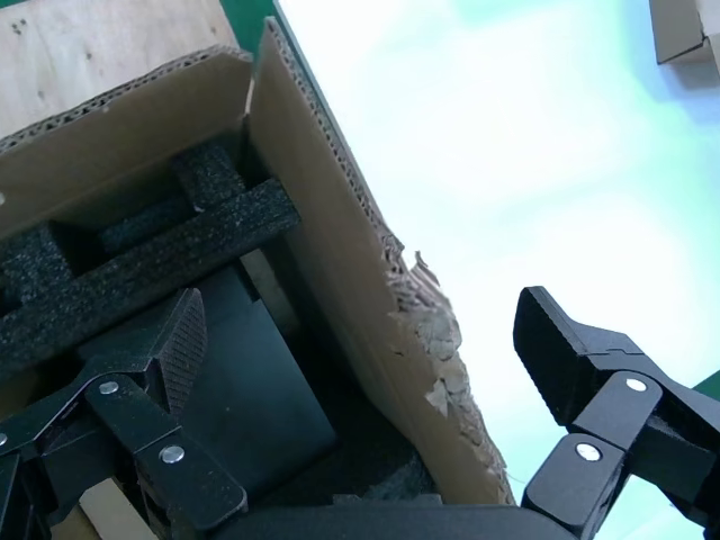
Relative to the camera, the surface at <313, 334> sits at a depth of 485mm.
The surface at <387, 27> is at a depth of 439mm.
Seen from the camera, of the surface at <467, 467> and the surface at <656, 294> the further one is the surface at <656, 294>.
The surface at <12, 269> appears at a camera distance of 287mm.
The distance between the camera and the surface at <599, 43> comes out to 491mm.
From the surface at <12, 269> to the surface at <313, 334> it is 269mm.
The surface at <421, 299> appears at a camera distance of 240mm.
